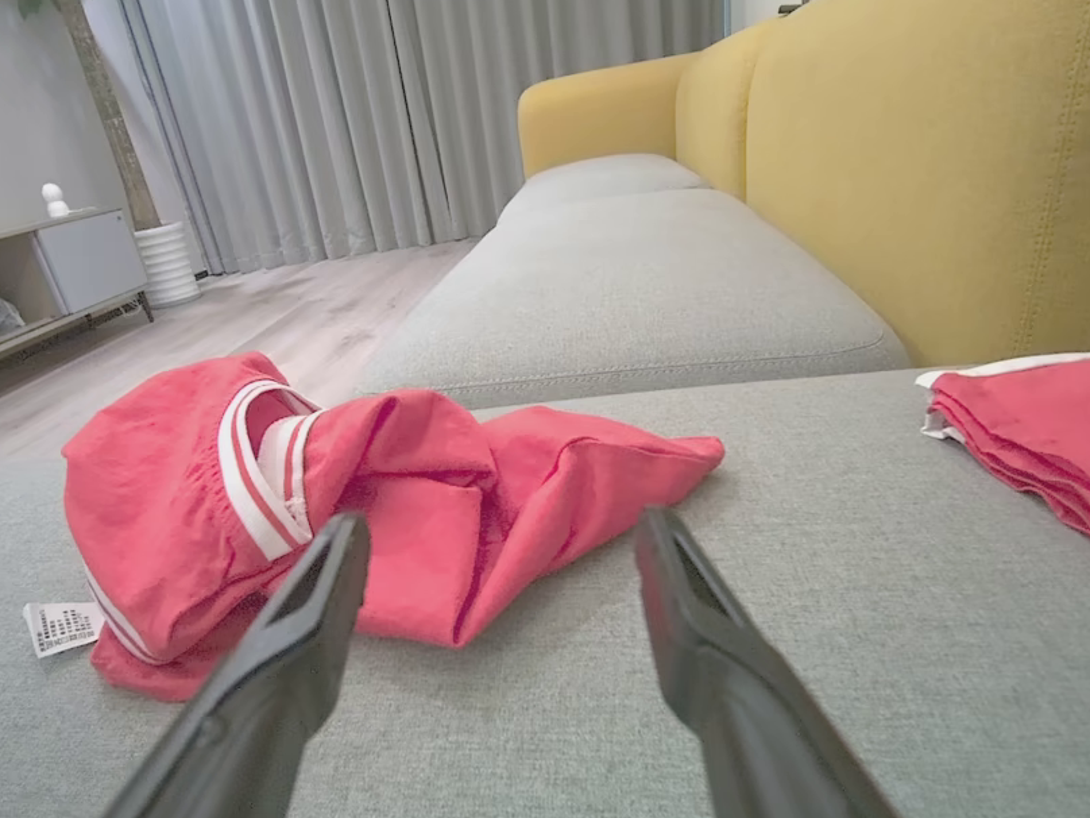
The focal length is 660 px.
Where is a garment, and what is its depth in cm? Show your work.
Location: (213, 467)
Endpoints: (82, 551), (666, 439)
Span in pixels = √((666 − 82)² + (551 − 439)²) = 595 px
Real span ≈ 23.8 cm
Distance from the camera = focal length × real span / span in pixels = 660 × 23.8 / 595 = 26.4 cm
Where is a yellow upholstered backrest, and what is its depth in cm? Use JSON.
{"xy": [1052, 139], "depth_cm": 46.4}
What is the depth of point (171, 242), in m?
3.137
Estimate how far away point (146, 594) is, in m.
0.237
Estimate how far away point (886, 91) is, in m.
0.695
